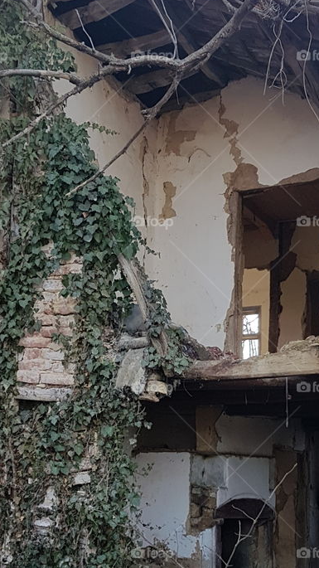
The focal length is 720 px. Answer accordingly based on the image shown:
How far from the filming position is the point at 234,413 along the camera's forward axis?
8.12m

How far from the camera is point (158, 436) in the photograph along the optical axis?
26.1ft

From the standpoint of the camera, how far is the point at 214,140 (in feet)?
30.3

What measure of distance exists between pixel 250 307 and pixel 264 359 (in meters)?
10.6

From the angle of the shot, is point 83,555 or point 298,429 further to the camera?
point 298,429

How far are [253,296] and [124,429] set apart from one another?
10322 millimetres

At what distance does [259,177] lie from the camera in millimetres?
8778

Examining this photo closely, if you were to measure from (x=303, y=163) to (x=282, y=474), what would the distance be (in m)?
4.37

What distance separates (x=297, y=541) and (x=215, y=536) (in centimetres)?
296

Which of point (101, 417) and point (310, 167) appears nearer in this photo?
point (101, 417)

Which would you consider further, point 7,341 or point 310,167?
point 310,167

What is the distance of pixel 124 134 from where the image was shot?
888 cm

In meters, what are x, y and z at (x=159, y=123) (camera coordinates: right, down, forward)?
(0.01, -2.11, 9.74)

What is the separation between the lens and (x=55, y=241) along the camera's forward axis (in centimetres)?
678

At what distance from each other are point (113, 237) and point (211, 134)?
10.2ft

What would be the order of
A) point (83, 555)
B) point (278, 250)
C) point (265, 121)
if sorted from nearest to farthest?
point (83, 555)
point (265, 121)
point (278, 250)

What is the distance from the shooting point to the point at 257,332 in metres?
17.2

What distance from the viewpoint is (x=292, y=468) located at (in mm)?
9894

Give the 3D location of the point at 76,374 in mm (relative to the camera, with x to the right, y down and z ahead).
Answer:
(-736, 809, 6445)

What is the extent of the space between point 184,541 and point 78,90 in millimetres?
4862

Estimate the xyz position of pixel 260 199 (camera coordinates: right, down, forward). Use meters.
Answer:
(1.50, -1.24, 10.71)

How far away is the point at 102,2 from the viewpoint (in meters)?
7.81

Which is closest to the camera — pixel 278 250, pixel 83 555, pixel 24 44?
pixel 83 555
